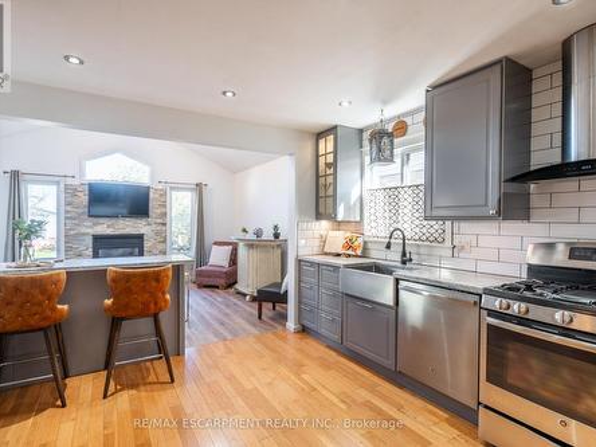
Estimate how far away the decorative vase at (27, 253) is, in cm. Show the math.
Endpoints: (27, 241), (25, 263)
Actual size ≈ 18.6 cm
Apparent size = √((27 − 25)² + (263 − 241)²) = 22 px
Focal length ≈ 310 px
Depth = focal length × actual size / apparent size = 310 × 18.6 / 22 = 262.1 cm
